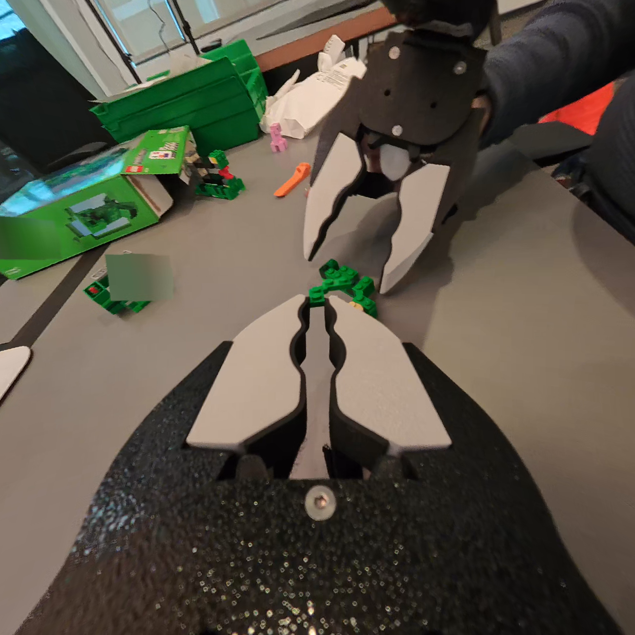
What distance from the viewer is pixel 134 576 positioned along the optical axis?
1.61 inches

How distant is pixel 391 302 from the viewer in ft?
0.689

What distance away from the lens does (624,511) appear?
0.112 metres

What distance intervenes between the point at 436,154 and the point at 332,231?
0.132m

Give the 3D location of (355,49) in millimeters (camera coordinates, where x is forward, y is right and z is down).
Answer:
(639, 91, -642)

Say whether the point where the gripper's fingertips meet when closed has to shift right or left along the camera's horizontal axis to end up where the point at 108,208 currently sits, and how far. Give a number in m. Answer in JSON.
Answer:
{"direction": "left", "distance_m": 0.303}

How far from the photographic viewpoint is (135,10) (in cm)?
282.2

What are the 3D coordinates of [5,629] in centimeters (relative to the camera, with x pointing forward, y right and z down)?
(14.4, -16.9, 16.9)

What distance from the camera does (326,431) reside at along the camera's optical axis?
0.164 meters

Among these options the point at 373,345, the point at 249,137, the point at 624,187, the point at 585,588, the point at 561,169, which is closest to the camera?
the point at 585,588

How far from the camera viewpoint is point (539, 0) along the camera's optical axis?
265.0cm

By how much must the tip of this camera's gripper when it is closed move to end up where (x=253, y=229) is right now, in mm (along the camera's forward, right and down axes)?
(189, -80, -101)

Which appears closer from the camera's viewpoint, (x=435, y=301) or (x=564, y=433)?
(x=564, y=433)

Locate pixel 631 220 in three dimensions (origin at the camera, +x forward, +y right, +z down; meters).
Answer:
(0.189, 0.223, -0.069)

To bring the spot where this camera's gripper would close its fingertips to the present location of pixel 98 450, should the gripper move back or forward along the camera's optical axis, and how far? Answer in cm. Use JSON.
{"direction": "forward", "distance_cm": 5.4}

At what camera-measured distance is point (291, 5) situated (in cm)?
283.6

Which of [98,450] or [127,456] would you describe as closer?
[127,456]

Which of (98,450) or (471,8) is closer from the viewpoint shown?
(471,8)

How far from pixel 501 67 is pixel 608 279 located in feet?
0.561

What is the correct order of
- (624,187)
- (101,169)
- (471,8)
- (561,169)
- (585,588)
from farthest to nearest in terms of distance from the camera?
(101,169)
(561,169)
(624,187)
(471,8)
(585,588)

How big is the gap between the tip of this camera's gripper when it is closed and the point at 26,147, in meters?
1.379

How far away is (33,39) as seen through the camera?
3.260ft

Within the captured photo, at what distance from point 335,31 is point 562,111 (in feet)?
4.036

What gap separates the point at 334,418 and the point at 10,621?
0.768 ft

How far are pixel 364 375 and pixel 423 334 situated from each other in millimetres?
120

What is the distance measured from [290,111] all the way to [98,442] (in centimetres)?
54.3

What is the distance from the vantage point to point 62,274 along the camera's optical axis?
40.3 centimetres
